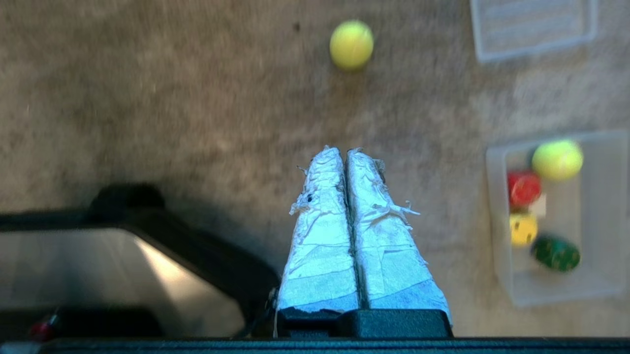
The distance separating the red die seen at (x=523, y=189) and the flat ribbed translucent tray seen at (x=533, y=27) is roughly 26.3 cm.
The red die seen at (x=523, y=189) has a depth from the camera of 52.1 cm.
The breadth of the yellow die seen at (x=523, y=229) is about 4.9 cm.
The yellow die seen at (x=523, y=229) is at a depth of 53.4 cm.
